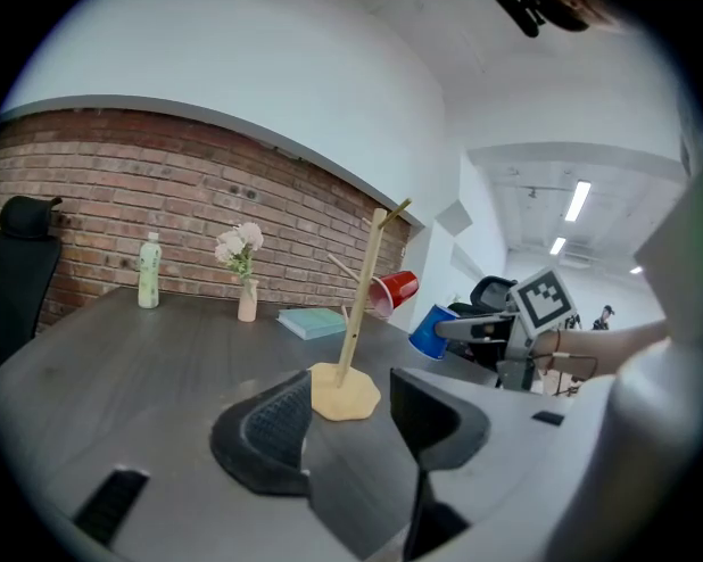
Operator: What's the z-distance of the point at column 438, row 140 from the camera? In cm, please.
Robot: roughly 109.5 cm
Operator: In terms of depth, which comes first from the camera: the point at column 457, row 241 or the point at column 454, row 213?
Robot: the point at column 454, row 213
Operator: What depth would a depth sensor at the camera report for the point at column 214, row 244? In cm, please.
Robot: roughly 56.1 cm
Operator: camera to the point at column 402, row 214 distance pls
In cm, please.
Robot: roughly 107.3 cm
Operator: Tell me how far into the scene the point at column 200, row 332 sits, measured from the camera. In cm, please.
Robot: roughly 33.7 cm
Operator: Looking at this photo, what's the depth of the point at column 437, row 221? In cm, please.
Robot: roughly 114.4 cm
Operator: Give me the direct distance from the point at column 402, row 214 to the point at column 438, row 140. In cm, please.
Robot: roughly 80.9 cm
